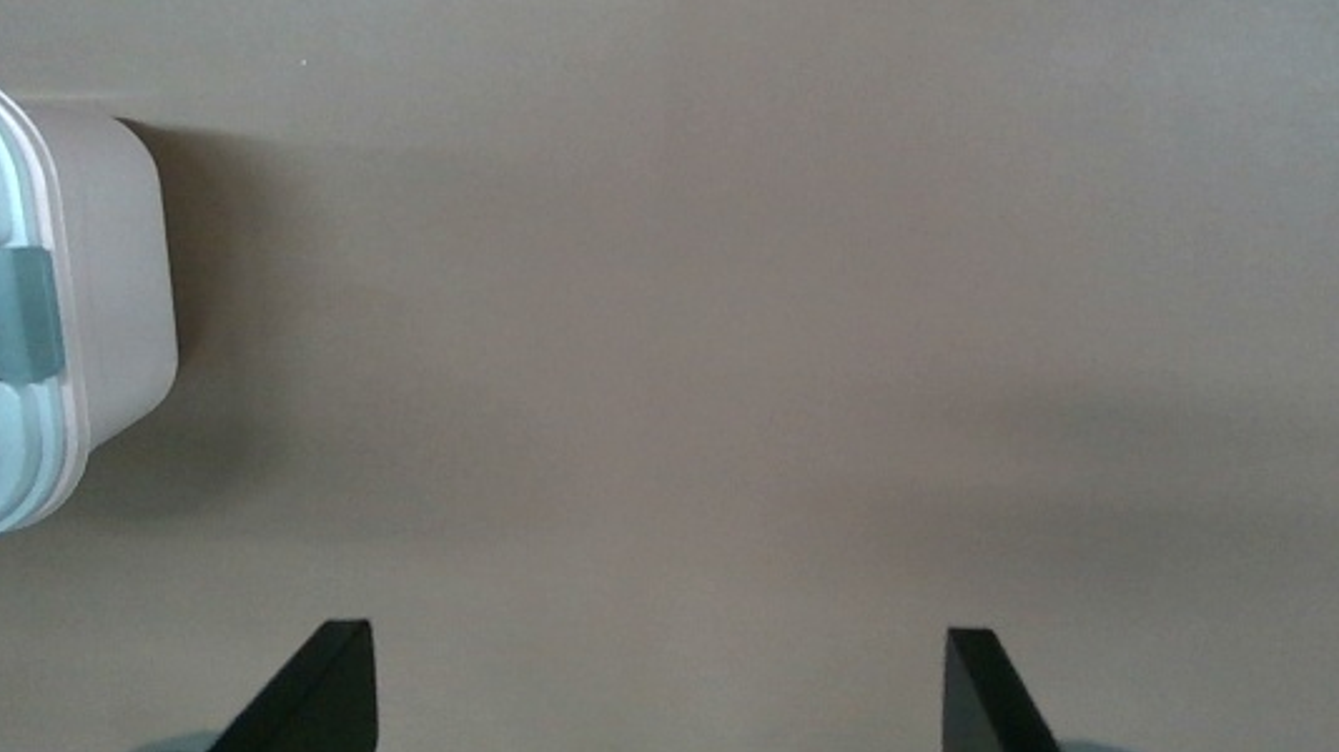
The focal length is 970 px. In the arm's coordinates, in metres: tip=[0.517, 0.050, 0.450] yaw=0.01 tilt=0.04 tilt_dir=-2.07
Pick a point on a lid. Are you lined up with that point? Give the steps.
Lid: pixel (1, 419)
Where the gripper would land: (723, 286)
Gap right in the picture ≈ -0.340 m
Gap up in the picture ≈ -0.038 m
Picture right, in the arm's axes = (cos(yaw), sin(yaw)) = (cos(0.01), sin(0.01)) = (1.000, 0.010)
Picture up, in the arm's axes = (-sin(yaw), cos(yaw)) = (-0.010, 1.000)
Move = gap right × picture right + gap up × picture up = -0.340 × (1.000, 0.010) + (-0.038) × (-0.010, 1.000) = (-0.340, -0.041) m
New position = tip + move = (0.517, 0.050) + (-0.340, -0.041) = (0.177, 0.009) m
Distance to move = √((-0.340)² + (-0.041)²) = 0.342 m
Lined up (within 0.02 m)? 0.342 ≥ 0.02, so no
